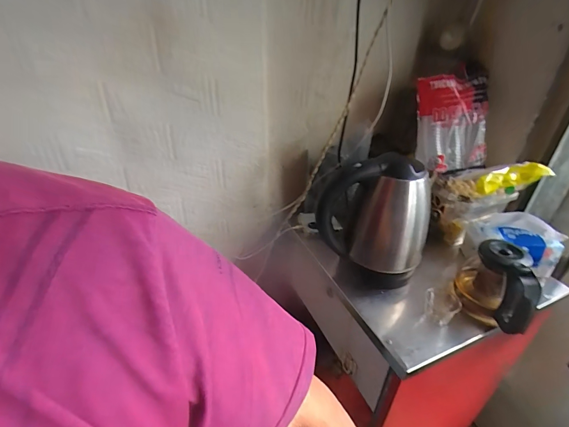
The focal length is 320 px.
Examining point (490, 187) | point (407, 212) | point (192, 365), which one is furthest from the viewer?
point (490, 187)

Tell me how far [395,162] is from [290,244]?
13.44 inches

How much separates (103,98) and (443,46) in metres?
0.703

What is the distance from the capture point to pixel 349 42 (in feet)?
2.180

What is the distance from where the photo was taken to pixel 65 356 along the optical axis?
13.7 cm

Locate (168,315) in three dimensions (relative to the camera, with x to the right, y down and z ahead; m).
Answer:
(-0.057, 0.050, 0.156)

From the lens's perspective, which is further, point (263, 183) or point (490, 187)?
point (263, 183)

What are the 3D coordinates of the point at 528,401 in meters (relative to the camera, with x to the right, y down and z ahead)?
(0.836, 0.645, 1.087)

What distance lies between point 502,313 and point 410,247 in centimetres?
17.5

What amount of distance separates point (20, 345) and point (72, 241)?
0.149 ft

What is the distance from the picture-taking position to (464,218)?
29.00 inches

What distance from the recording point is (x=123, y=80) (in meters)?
0.591

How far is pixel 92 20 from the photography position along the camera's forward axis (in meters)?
0.513

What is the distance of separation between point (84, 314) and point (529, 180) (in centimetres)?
76.9

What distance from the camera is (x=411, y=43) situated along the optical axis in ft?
2.215

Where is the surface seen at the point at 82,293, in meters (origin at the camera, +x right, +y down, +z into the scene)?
(-0.090, 0.036, 0.141)

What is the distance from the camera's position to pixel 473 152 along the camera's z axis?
709 mm

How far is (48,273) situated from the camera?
13.6 cm

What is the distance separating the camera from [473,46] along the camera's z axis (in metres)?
0.670

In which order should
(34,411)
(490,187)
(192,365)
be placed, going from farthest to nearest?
(490,187), (192,365), (34,411)

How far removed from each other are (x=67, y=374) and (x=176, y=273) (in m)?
0.061

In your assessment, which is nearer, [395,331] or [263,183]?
[395,331]

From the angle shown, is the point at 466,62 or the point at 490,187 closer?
the point at 490,187
